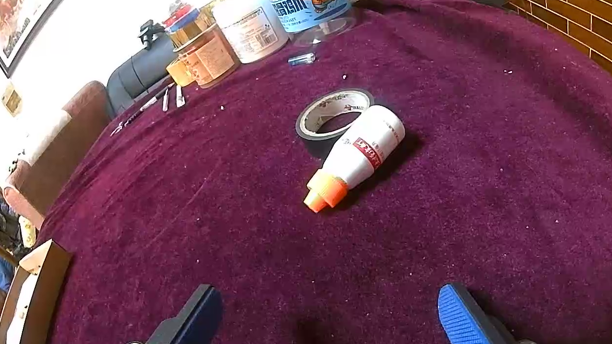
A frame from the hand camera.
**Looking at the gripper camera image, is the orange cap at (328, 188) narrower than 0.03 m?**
Yes.

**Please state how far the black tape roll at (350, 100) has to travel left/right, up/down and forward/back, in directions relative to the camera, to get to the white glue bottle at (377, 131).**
Right by 0.011 m; down by 0.036 m; back by 0.052 m.

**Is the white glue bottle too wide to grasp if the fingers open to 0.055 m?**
No.

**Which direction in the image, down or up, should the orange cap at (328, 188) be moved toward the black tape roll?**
Up.

